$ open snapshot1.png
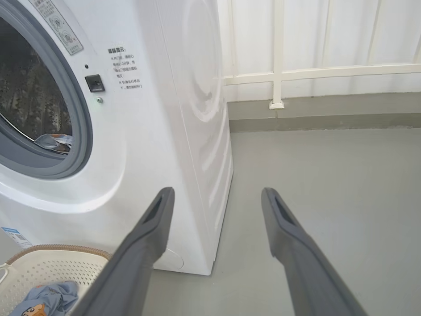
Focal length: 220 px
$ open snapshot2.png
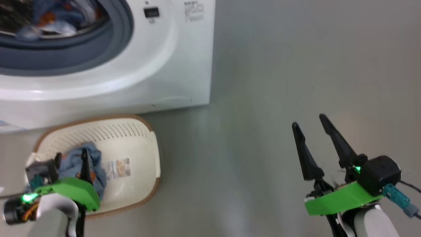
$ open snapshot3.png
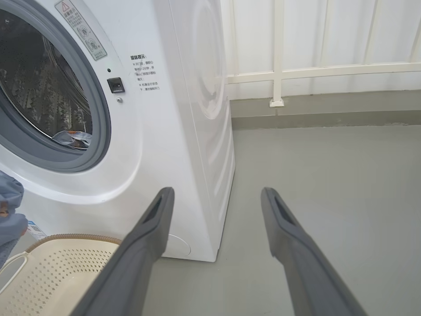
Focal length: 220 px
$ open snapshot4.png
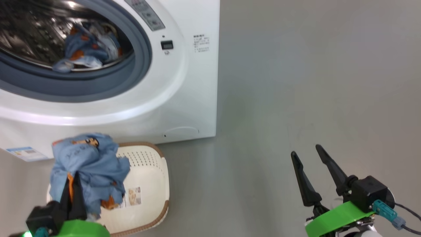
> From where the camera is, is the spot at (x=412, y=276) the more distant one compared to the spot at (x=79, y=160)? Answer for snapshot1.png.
Yes
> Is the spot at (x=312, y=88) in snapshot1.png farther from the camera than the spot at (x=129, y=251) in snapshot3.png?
Yes
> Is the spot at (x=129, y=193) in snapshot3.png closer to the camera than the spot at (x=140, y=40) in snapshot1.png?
No
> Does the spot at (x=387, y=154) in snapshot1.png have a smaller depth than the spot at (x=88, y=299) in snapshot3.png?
No
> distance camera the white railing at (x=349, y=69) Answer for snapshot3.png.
36.7in
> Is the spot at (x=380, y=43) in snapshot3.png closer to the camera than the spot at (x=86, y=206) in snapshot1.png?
No
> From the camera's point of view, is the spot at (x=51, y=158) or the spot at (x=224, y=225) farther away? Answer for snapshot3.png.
The spot at (x=224, y=225)
